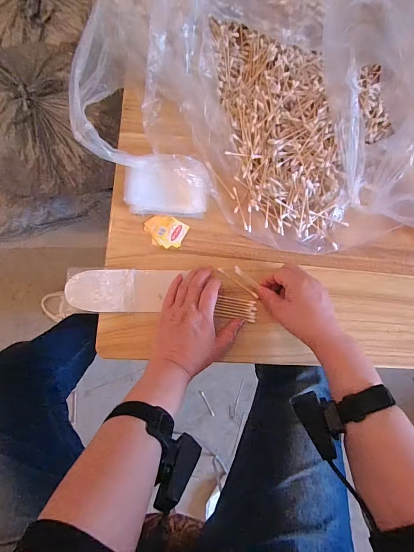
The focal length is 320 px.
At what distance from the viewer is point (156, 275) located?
1.528 ft

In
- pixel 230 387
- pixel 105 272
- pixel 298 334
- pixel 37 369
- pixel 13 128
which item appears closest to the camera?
pixel 298 334

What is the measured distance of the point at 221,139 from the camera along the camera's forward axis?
494mm

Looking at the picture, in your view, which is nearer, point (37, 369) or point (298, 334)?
point (298, 334)

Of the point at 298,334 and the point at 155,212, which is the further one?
the point at 155,212

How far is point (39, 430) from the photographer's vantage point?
44.8 cm

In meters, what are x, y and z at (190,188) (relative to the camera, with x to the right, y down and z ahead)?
(-0.023, -0.125, 0.464)

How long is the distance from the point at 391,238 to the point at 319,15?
0.36 m

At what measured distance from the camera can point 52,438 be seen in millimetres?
461

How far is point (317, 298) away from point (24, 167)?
0.71m

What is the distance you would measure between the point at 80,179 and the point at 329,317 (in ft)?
2.25

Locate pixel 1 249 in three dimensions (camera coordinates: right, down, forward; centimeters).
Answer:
(-59.3, -7.6, 93.7)

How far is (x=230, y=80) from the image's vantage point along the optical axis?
0.52 m

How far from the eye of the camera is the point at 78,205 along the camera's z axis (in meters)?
0.95

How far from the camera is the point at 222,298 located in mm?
476

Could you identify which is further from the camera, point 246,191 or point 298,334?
point 246,191

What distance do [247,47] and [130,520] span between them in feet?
2.10

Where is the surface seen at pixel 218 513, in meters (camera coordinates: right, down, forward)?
(0.017, 0.347, 0.474)

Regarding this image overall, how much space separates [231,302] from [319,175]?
239 mm

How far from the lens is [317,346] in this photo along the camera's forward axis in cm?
39.3

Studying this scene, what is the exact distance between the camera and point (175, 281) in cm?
46.2

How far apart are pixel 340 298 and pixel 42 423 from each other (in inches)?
18.44

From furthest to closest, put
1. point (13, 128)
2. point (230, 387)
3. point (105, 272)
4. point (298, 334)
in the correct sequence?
point (230, 387), point (13, 128), point (105, 272), point (298, 334)
